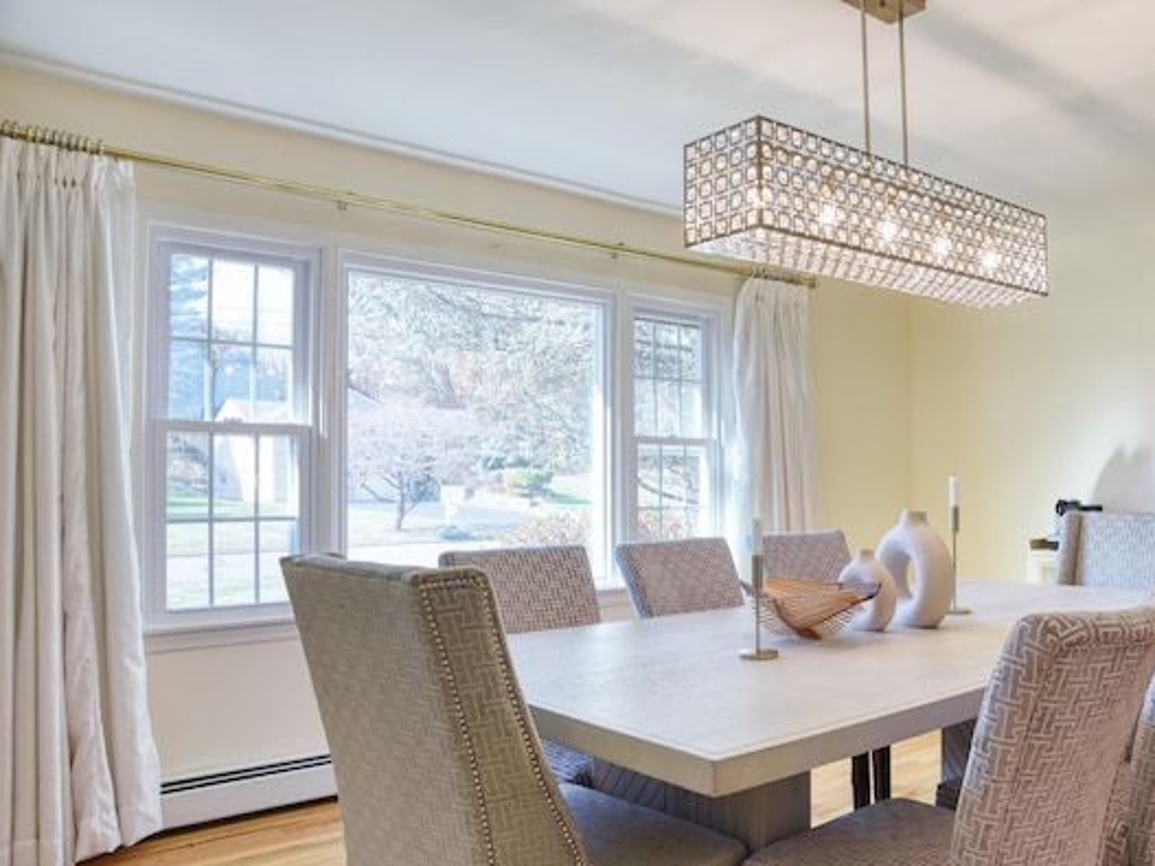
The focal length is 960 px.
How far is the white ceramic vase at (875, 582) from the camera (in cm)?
243.4
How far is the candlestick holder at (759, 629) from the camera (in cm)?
206.8
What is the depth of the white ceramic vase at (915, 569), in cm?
247.9
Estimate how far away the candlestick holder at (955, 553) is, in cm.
281.4
